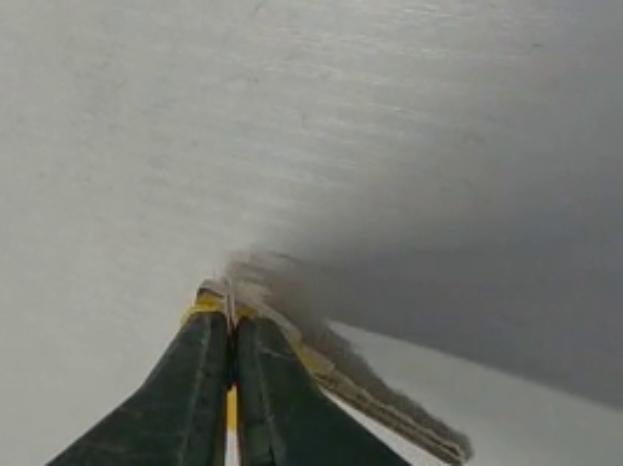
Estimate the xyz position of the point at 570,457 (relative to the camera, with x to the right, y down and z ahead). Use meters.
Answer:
(0.041, 0.035, 0.149)

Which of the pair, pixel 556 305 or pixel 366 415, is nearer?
pixel 556 305

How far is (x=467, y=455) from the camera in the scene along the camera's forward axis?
16.2 centimetres

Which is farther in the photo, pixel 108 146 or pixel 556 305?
pixel 108 146

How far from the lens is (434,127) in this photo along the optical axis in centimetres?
12.0

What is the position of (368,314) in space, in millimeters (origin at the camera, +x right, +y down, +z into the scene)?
(9, 13, 150)

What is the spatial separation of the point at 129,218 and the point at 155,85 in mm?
34

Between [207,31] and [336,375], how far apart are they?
0.07m

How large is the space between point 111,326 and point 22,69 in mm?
64

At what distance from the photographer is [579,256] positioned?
122 mm

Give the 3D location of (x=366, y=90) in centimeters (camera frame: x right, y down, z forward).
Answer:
(0.7, -1.9, 12.2)

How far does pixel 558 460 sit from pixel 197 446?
0.08 m

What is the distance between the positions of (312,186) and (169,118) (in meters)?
0.03

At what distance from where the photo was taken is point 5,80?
0.517ft

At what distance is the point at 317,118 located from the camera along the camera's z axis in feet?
0.42

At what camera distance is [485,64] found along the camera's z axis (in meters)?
0.11

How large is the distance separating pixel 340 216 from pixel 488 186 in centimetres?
2.5

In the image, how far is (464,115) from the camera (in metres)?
0.12

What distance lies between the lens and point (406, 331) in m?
0.15

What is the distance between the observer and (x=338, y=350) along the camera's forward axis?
0.16 m
